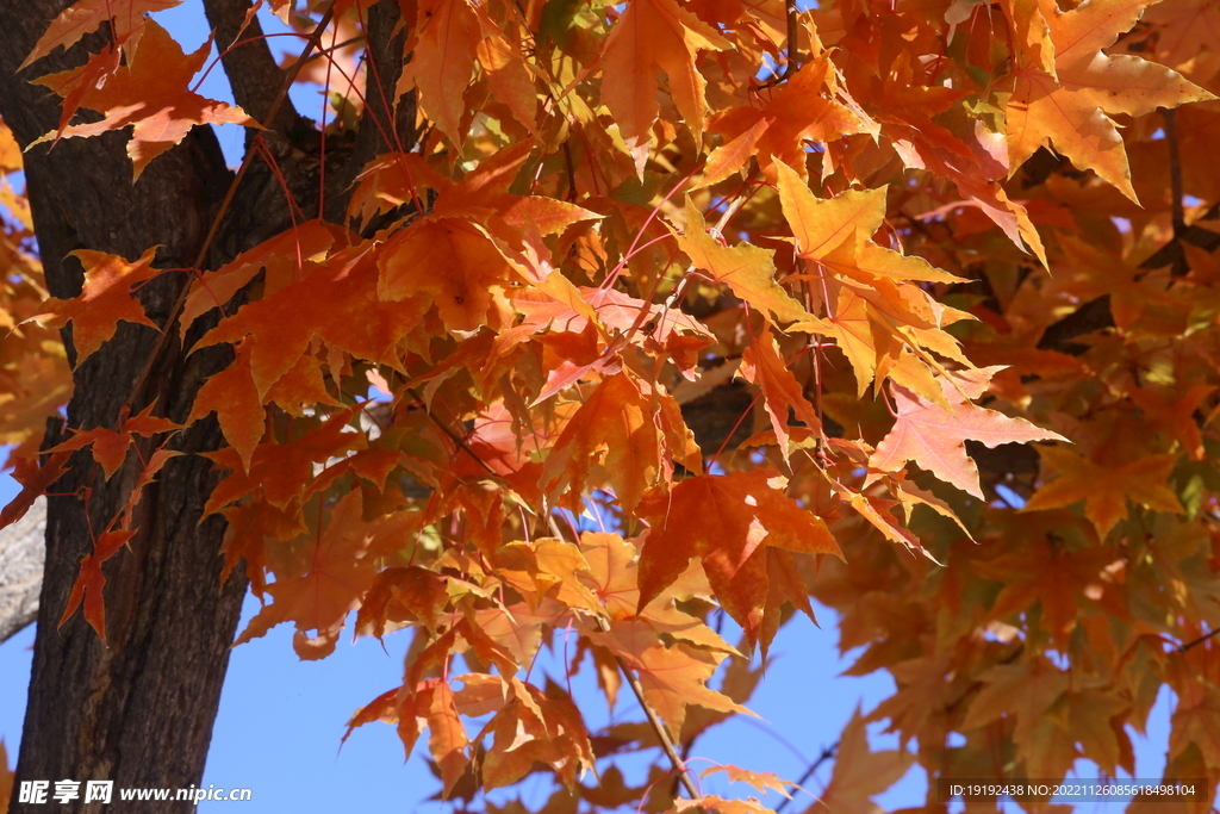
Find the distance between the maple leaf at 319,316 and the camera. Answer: ~576mm
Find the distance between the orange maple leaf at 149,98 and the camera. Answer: ~633mm
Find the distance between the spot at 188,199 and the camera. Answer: ~816mm
